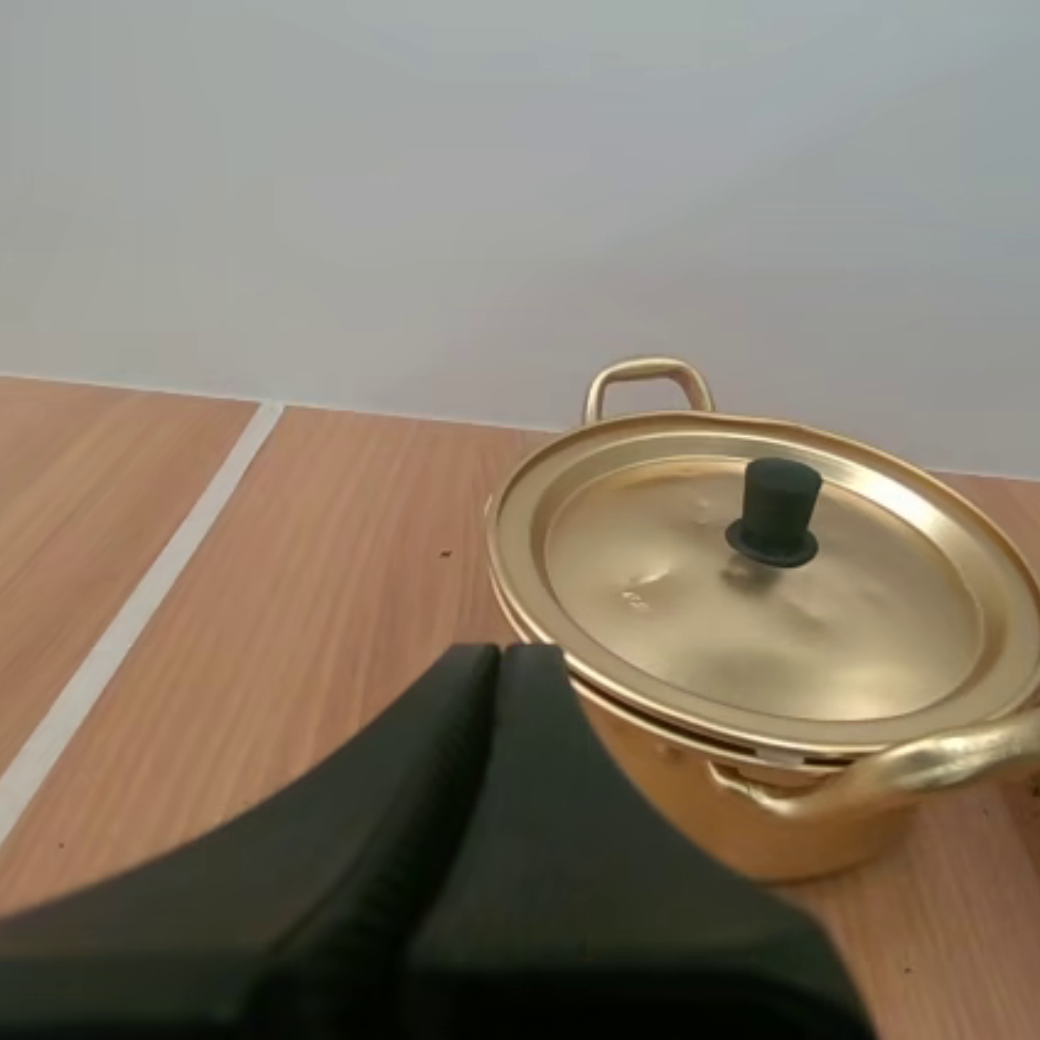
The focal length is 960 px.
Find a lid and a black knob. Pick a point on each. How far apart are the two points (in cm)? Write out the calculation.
Lid: pixel (756, 583), depth ~ 27.2 cm
Black knob: pixel (773, 534), depth ~ 27.9 cm
Difference across the image ~ 1.5 cm
Depth difference = 27.9 - 27.2 = 0.7 cm
Straight-line distance = sqrt(difference across the image**2 + depth difference**2) = sqrt(1.5**2 + 0.7**2) = 1.7 cm
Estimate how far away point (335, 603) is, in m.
0.361
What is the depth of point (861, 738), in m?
0.221
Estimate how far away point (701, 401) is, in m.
0.375
